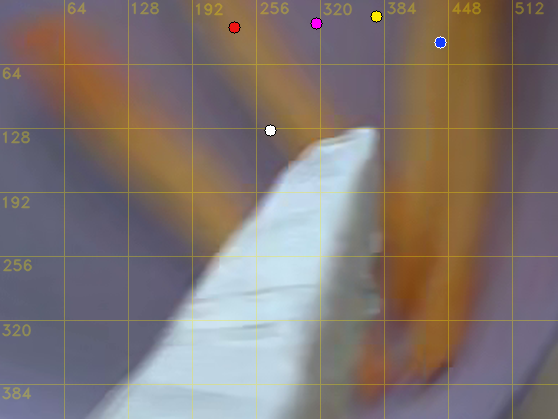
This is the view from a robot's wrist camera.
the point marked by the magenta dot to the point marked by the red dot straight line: 1.6 cm
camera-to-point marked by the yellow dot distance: 17.8 cm
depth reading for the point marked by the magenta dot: 18.2 cm
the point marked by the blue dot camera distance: 16.5 cm
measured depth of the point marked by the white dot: 18.9 cm
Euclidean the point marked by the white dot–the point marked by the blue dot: 4.1 cm
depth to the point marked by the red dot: 18.5 cm
